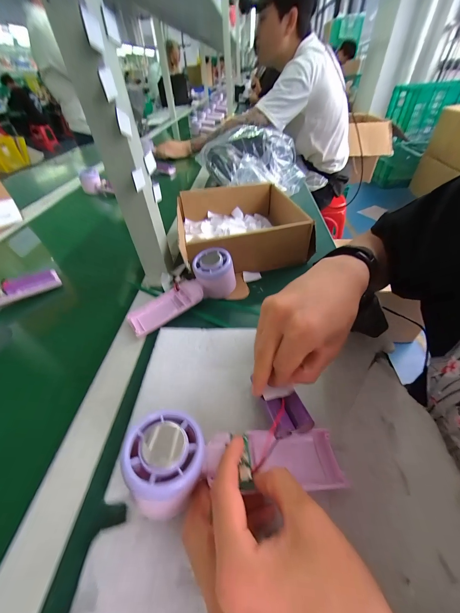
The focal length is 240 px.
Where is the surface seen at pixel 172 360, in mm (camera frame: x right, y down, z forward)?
(-67, 63, 277)

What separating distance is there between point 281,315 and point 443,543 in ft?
0.628

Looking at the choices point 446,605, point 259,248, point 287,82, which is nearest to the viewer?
point 446,605

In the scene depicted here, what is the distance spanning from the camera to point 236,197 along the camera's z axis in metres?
0.511

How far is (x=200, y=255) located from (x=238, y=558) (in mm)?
305

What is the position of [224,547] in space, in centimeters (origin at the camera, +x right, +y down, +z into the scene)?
(-0.3, 12.5, 12.3)

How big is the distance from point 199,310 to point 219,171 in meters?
0.421

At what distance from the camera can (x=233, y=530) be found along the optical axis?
0.425ft

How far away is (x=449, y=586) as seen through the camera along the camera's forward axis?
15.0 cm

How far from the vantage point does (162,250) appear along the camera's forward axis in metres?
0.383

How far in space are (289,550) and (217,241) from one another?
1.037ft

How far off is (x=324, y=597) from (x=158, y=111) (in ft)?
9.139

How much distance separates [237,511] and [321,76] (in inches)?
50.62

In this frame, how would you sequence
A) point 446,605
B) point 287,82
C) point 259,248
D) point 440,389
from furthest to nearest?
point 287,82 → point 259,248 → point 440,389 → point 446,605

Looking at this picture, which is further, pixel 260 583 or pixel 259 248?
pixel 259 248

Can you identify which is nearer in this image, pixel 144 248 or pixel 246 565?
pixel 246 565

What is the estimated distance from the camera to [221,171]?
0.592 meters

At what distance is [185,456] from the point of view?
0.539ft

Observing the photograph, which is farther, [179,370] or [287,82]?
[287,82]

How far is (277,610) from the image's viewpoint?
0.105m

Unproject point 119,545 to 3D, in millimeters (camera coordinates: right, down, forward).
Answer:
(-79, 172, 171)

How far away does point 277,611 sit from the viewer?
10.5 centimetres

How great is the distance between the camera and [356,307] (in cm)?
19.6
